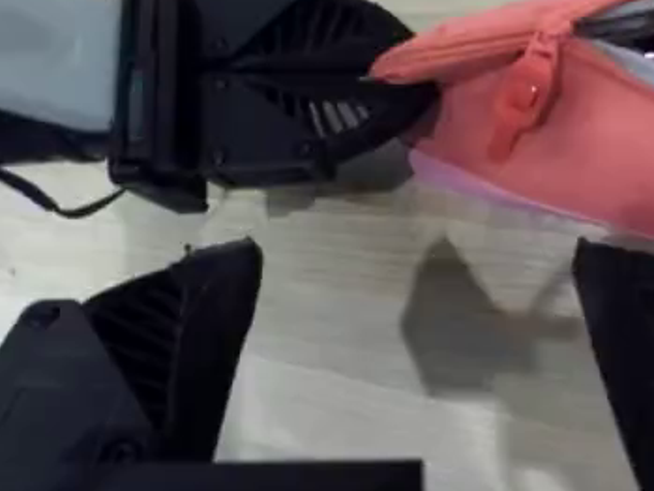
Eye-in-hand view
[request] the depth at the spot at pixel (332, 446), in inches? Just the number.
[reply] 14.6
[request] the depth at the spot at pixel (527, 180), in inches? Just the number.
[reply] 11.3
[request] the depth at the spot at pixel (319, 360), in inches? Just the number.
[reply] 14.8
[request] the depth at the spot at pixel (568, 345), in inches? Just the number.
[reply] 12.5
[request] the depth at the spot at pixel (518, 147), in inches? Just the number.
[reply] 11.0
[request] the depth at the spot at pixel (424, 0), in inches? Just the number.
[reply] 14.1
